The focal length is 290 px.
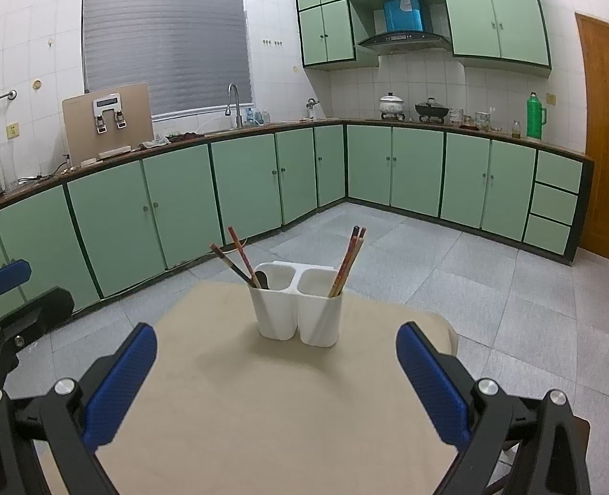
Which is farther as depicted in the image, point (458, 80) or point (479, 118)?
point (458, 80)

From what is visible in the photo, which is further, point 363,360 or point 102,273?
point 102,273

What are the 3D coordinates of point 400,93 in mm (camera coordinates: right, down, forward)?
(965, -1472, 2443)

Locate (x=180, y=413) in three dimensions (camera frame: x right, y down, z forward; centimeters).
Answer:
(-17.9, 25.0, 35.6)

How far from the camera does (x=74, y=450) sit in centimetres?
4.0

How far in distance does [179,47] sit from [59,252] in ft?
5.532

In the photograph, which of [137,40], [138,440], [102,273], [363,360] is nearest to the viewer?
[138,440]

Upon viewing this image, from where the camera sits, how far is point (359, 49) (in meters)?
2.182

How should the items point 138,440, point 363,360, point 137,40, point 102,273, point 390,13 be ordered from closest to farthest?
point 138,440 < point 363,360 < point 102,273 < point 137,40 < point 390,13

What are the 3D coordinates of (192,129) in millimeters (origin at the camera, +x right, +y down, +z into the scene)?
(-847, -912, 1999)

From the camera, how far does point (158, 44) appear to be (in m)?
1.553

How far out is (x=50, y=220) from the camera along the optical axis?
103.1 centimetres

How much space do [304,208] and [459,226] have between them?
1272mm

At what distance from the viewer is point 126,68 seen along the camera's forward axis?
1.468 m

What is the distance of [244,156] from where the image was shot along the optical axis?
70.72 inches

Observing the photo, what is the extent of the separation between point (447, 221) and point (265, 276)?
2.074 m

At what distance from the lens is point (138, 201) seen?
4.534 feet

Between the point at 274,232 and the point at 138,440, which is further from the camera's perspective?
the point at 274,232

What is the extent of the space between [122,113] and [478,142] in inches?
91.91

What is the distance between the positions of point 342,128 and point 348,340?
2.344m

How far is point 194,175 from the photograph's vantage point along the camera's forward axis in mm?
1588

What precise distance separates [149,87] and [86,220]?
1.117 m

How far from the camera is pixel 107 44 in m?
1.284
